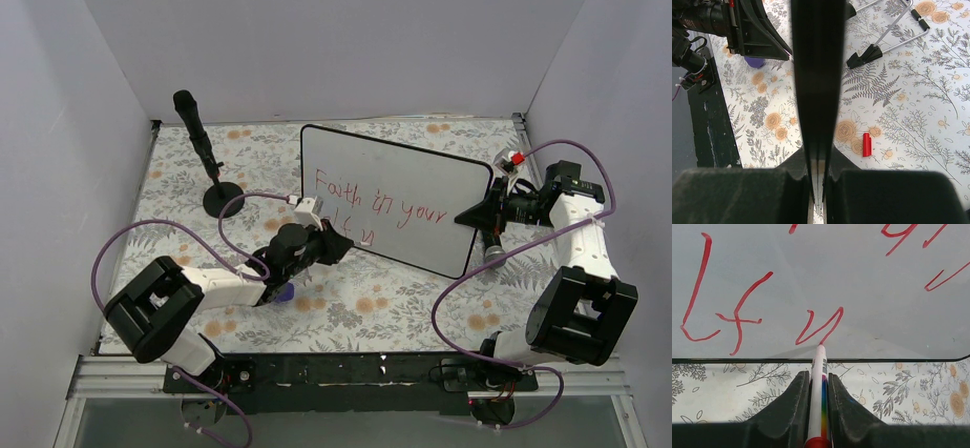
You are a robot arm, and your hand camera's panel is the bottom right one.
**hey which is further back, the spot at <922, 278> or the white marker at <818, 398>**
The spot at <922, 278> is the farther one.

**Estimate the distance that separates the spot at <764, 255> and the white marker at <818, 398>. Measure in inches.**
The distance is about 2.8 in.

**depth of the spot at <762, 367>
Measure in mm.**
Roughly 231 mm from the viewpoint.

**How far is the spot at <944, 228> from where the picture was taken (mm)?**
I'd estimate 137 mm.

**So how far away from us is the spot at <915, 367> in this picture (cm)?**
Estimated at 36.4 cm.

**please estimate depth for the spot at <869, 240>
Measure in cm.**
Roughly 13.1 cm.

